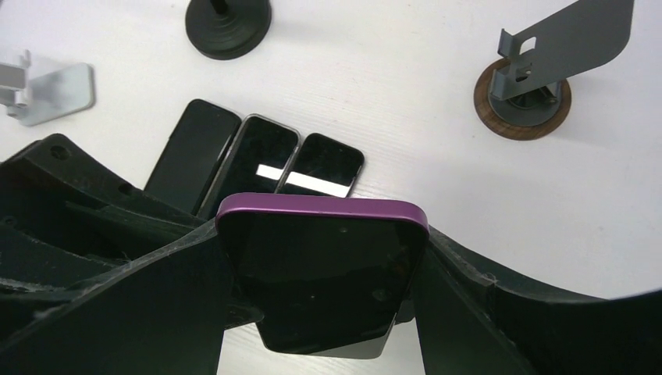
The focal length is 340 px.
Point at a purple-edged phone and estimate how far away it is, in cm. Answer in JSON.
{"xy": [325, 251], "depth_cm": 11.5}
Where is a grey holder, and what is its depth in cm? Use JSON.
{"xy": [582, 34], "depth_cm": 24.7}
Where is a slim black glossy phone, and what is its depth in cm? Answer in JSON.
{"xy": [265, 144], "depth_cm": 38.1}
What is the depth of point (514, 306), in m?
0.063
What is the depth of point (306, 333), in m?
0.153
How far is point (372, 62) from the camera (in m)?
0.387
